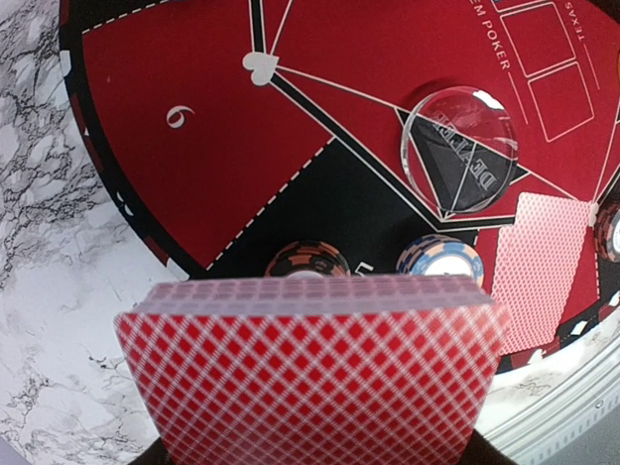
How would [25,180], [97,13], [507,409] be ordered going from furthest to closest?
[507,409], [25,180], [97,13]

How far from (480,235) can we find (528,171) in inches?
1.77

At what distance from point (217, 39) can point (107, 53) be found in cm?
5.8

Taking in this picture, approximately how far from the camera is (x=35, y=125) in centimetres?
13.7

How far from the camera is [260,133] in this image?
0.144 metres

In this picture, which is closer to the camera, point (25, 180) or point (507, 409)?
point (25, 180)

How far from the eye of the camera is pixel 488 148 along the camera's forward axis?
14.4 cm

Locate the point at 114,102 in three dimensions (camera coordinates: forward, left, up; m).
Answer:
(0.136, 0.095, 0.063)

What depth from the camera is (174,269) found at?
0.527 feet

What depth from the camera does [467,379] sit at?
4.8 cm

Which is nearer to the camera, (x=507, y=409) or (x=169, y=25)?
(x=169, y=25)

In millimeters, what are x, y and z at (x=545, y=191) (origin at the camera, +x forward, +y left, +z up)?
(155, -131, 23)

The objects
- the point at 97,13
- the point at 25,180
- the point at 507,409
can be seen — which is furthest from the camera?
the point at 507,409

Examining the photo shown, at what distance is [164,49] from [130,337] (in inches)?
5.42

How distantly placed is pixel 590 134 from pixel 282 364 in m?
0.213

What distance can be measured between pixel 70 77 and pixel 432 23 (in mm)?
181

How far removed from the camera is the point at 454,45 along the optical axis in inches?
5.25

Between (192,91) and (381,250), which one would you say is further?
(381,250)

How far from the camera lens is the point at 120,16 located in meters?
0.123

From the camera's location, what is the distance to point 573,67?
0.135 meters

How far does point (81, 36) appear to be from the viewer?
12.4 centimetres

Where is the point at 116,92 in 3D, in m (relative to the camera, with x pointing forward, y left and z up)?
(0.134, 0.094, 0.068)

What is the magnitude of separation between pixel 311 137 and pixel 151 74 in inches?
3.24
